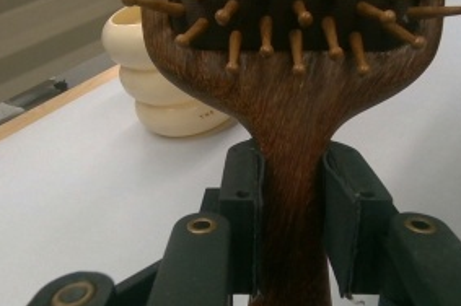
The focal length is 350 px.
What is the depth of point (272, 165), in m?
0.088
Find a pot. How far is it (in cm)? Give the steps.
Pixel: (153, 83)
Edge pixels: (105, 22), (198, 134)
Size in the image = √((198 - 105)² + (134 - 22)²) = 146 px
Physical size ≈ 11.0 cm
Distance from the camera = focal length × physical size / size in the image = 350 × 11.0 / 146 = 26.4 cm
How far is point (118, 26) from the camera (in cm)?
25.9
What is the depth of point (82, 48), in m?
1.370
